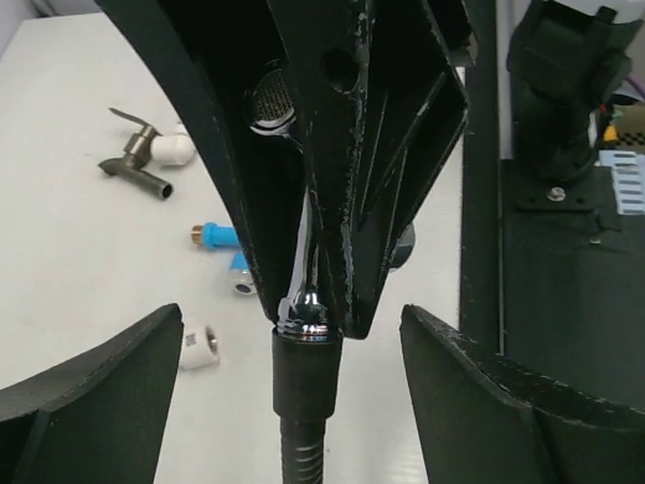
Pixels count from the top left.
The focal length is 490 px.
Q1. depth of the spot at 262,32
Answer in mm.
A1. roughly 130 millimeters

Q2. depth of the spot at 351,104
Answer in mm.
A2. roughly 109 millimeters

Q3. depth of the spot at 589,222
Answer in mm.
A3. roughly 450 millimeters

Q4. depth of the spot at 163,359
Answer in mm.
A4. roughly 126 millimeters

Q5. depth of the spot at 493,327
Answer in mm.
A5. roughly 425 millimeters

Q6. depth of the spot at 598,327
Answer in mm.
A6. roughly 405 millimeters

